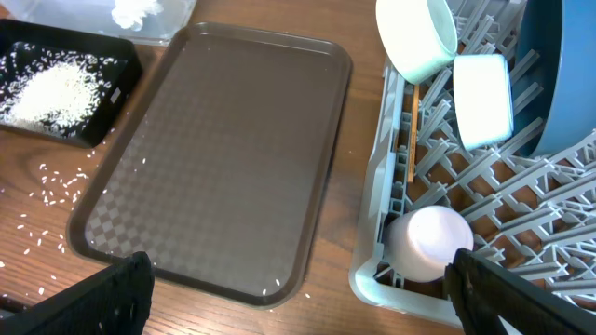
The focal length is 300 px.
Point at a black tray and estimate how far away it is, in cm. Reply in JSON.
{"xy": [211, 175], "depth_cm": 40.6}
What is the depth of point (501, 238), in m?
0.353
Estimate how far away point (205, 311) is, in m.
0.337
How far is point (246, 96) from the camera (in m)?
0.460
